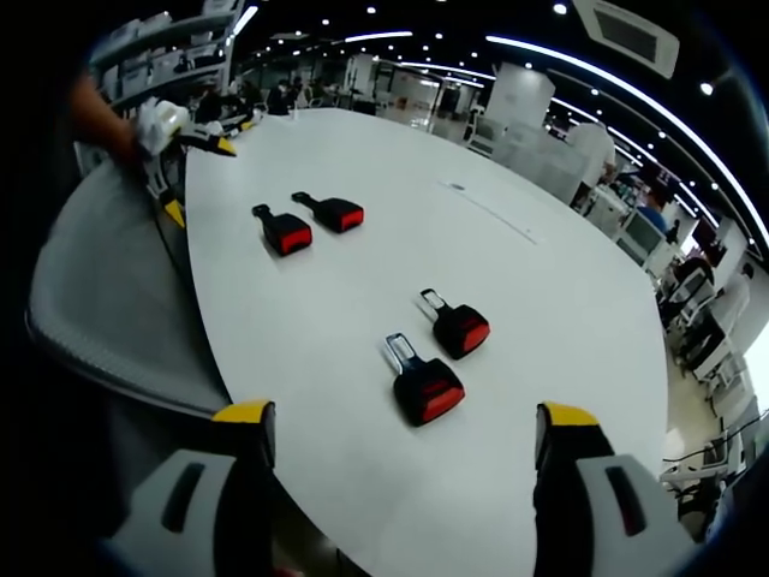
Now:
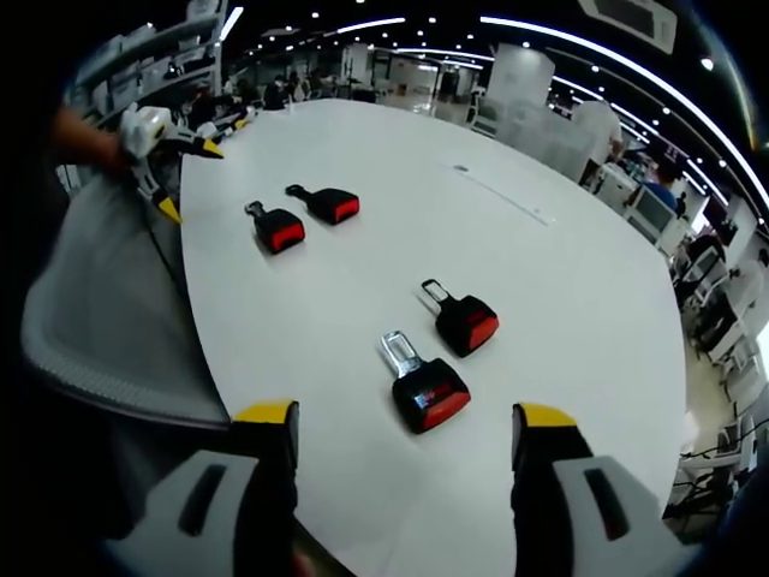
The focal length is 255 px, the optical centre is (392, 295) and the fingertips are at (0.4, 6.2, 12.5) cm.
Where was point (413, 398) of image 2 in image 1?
[412, 394]
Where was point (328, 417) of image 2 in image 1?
[330, 409]
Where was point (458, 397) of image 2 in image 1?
[453, 393]
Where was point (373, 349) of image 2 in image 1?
[375, 349]
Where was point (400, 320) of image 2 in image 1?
[400, 324]
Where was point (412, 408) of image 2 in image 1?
[412, 402]
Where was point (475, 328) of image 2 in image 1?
[468, 334]
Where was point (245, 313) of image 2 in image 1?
[253, 309]
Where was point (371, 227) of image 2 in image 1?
[374, 237]
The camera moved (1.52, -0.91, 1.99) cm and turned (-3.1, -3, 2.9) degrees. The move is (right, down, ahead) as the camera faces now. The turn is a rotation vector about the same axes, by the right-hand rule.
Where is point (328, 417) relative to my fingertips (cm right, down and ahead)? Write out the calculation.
Same point in image 1: (330, 409)
Lens distortion: too large to triangulate
Depth ≈ 17.7 cm
Right of the camera ≈ -5.0 cm
Down from the camera ≈ 9.5 cm
From the fingertips = (right, down, depth) - fingertips = (-5.0, 9.5, 17.7) - (0.4, 6.2, 12.5) = (-5.4, 3.3, 5.2) cm
Between the fingers? no
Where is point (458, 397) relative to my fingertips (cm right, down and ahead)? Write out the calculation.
Same point in image 1: (453, 393)
Lens distortion: small
Without the rotation = (453, 393) rotated by (3.1, 3, -2.9) degrees = (471, 375)
Shift in y = 375 - 397 = -22 px
Pixels from centre = 375 - 295 = 80 px
Depth = (focal length * move down - pixels from centre * move ahead) / shift = (255 * (-0.91) - 80 * 1.99) / (-22) = (-232.05 - 159.2) / (-22) = -391.25 / (-22) = 17.8 cm
Right of the camera ≈ 5.0 cm
Down from the camera ≈ 7.7 cm
From the fingertips = (right, down, depth) - fingertips = (5.0, 7.7, 17.8) - (0.4, 6.2, 12.5) = (4.6, 1.5, 5.3) cm
Between the fingers? no
